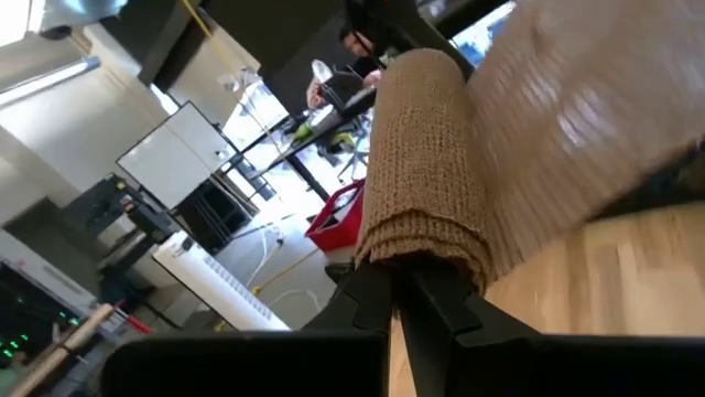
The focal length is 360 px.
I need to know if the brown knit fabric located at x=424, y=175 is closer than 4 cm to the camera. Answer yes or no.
No
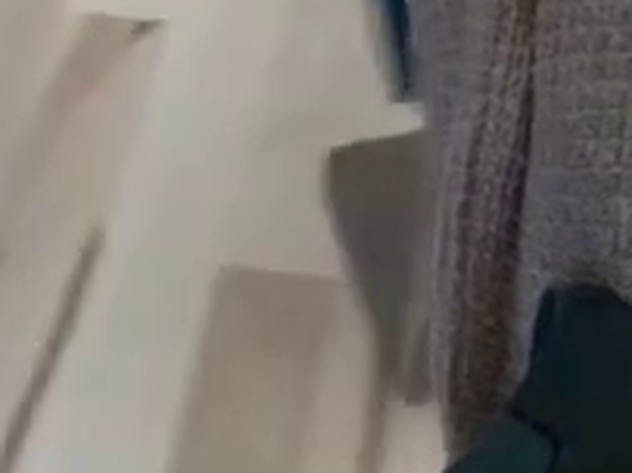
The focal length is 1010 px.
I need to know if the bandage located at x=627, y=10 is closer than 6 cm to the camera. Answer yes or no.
No
